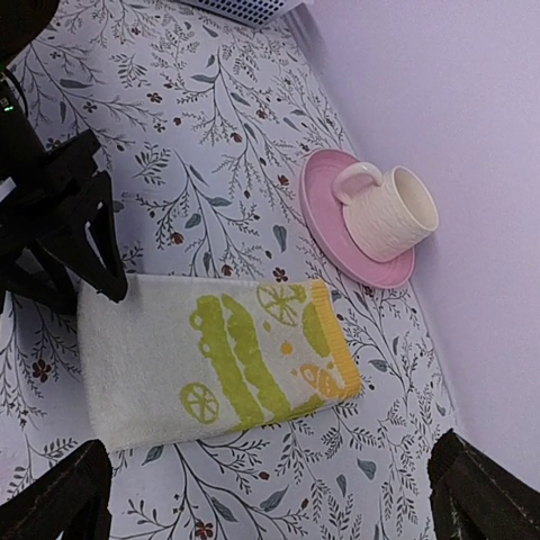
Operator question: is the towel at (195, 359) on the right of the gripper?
no
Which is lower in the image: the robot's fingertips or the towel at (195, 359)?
the robot's fingertips
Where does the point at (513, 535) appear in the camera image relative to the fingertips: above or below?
below
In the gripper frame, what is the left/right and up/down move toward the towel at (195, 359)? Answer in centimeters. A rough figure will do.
5 to the left, 9 down
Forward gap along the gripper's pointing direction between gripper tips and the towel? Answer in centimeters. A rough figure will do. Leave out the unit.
16
